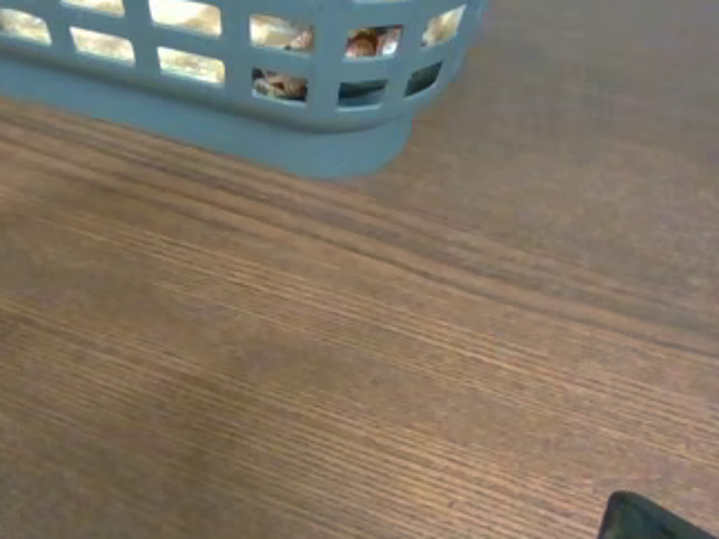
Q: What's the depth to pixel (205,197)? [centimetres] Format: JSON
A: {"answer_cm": 28.9}
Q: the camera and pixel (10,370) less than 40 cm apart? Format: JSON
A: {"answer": true}
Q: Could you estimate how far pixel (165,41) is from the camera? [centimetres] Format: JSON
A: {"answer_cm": 25.3}
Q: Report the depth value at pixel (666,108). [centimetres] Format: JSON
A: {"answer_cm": 35.8}
